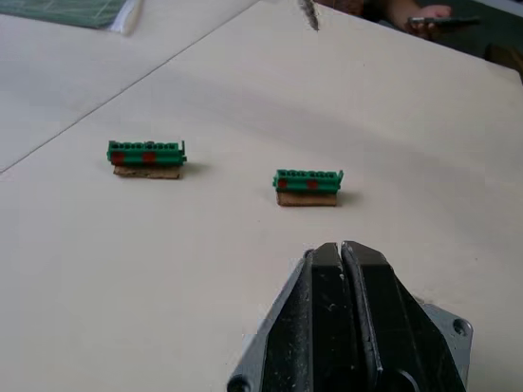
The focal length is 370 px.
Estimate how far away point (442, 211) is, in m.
0.294
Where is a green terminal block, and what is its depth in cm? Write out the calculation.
Position in the image: (122, 154)
Edges: (107, 153), (184, 153)
Span in the image = 184 - 107 = 77 px
Actual span ≈ 4.7 cm
Distance from the camera = focal length * actual span / span in the image = 370 * 4.7 / 77 = 22.6 cm
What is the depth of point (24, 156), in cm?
23.3
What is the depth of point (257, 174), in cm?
27.1
